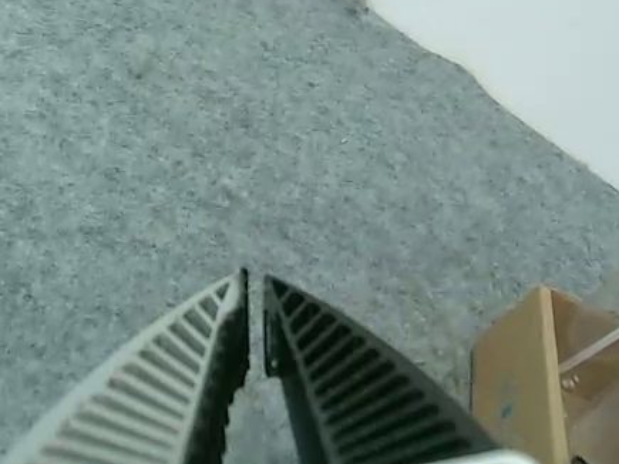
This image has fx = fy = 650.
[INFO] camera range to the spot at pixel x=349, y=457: 0.088 meters
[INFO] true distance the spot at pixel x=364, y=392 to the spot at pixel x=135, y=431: 0.033 meters
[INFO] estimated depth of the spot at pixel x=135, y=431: 0.092 meters
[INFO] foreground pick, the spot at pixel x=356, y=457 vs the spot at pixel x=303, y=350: the spot at pixel x=356, y=457
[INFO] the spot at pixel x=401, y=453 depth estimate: 0.088 meters
